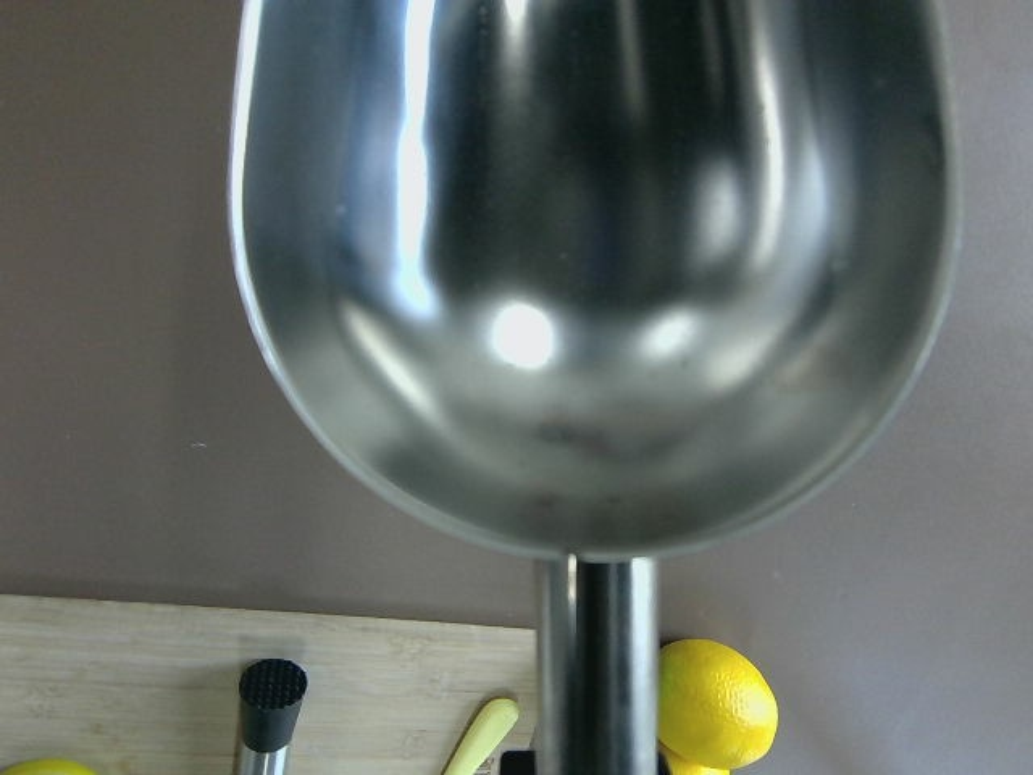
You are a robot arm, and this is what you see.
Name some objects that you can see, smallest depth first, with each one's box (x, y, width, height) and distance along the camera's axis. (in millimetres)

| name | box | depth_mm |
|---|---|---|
| metal muddler | [236, 659, 72, 116] | 360 |
| wooden cutting board | [0, 596, 536, 179] | 367 |
| yellow lemon | [659, 639, 119, 131] | 403 |
| light green handle utensil | [442, 698, 78, 77] | 415 |

